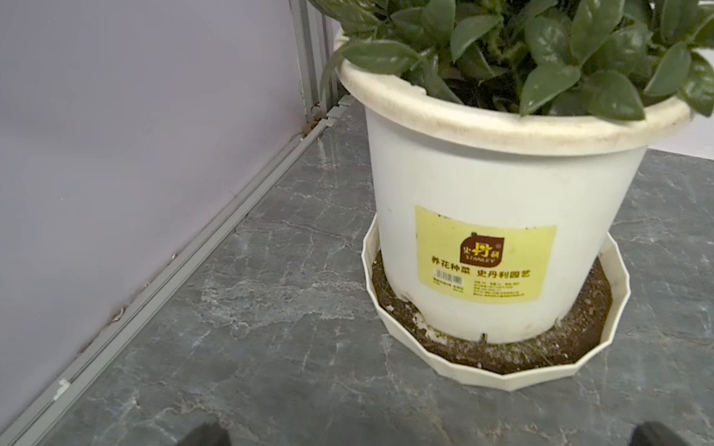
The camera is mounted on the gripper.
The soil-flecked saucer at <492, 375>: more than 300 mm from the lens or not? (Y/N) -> N
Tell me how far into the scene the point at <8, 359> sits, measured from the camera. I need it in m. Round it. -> 0.26 m
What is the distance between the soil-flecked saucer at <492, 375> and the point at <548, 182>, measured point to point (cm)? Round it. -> 11 cm
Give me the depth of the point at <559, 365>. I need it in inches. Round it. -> 8 in
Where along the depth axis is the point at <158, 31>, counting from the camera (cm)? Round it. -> 31 cm
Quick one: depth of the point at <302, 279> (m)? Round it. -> 0.28 m
